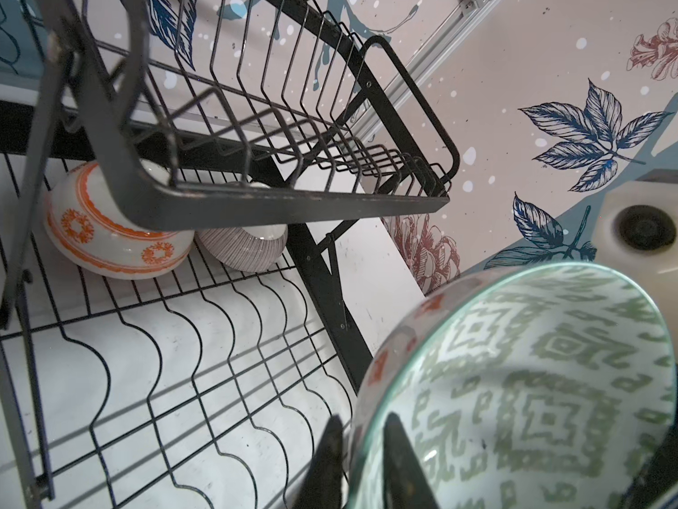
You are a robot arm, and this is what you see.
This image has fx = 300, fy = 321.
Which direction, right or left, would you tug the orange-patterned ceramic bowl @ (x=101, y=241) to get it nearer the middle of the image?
Right

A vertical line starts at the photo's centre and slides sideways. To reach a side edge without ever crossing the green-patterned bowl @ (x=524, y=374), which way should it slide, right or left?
Left

